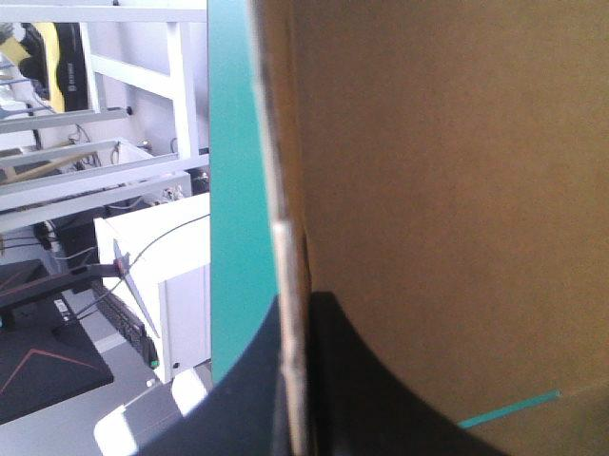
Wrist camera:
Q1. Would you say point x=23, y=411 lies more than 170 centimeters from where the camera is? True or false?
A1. false

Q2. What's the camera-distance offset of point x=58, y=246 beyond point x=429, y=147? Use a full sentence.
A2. Measured from the camera, point x=58, y=246 sits behind point x=429, y=147 by 184.5 centimeters.

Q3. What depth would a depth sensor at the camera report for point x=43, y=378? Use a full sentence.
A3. The camera sees point x=43, y=378 at a depth of 122.2 centimeters.

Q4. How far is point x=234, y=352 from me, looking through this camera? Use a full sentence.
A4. The estimated depth of point x=234, y=352 from the camera is 60.4 centimeters.

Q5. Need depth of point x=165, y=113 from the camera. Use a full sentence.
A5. The range from the camera to point x=165, y=113 is 214.7 centimeters.

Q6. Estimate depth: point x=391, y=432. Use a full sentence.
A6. The estimated depth of point x=391, y=432 from the camera is 6.2 centimeters.

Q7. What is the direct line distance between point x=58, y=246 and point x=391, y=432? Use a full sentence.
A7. Between point x=58, y=246 and point x=391, y=432, the distance is 221.4 centimeters.

